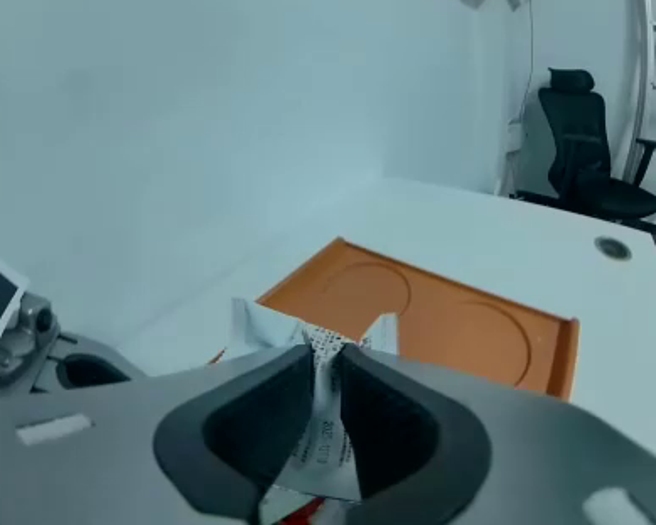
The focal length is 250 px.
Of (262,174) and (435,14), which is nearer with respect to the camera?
(262,174)

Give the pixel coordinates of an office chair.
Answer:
(586, 161)

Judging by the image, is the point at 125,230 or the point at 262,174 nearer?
the point at 125,230

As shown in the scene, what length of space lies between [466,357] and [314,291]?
0.144 meters

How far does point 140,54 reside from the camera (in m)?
0.203

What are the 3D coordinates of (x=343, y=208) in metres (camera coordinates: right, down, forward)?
(0.032, -0.114, 0.527)

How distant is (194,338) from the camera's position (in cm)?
31.7

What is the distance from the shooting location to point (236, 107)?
320 millimetres

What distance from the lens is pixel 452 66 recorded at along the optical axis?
75.2cm

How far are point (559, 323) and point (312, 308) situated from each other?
8.18 inches

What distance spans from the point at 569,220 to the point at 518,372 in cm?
40.1

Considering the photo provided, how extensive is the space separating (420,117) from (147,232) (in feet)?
2.560

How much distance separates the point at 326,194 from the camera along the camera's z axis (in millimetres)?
517

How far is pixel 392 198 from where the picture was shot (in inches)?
20.88

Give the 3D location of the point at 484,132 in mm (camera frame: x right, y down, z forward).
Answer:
(870, -689, 1142)

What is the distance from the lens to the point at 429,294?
220 mm

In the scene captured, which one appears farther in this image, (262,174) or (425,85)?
(425,85)

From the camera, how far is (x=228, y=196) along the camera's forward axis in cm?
36.9

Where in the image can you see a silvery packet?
(317, 451)
